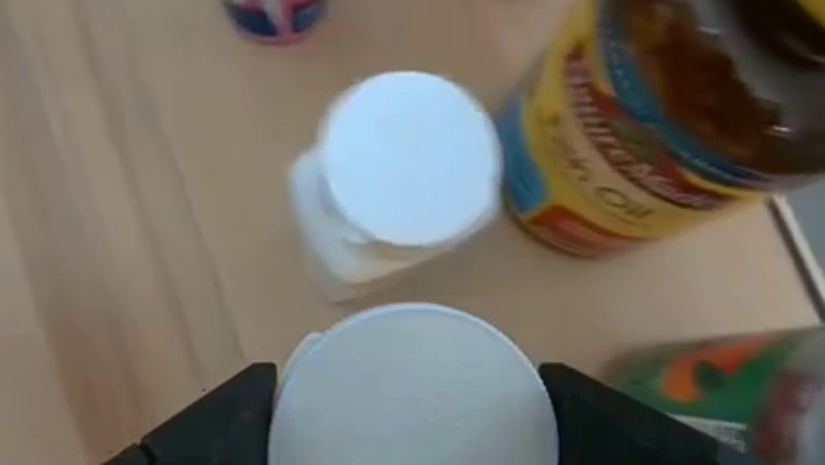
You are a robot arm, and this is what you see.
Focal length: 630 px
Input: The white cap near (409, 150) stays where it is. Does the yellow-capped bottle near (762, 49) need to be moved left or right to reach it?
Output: left
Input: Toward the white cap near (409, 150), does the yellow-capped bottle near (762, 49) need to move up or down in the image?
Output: down
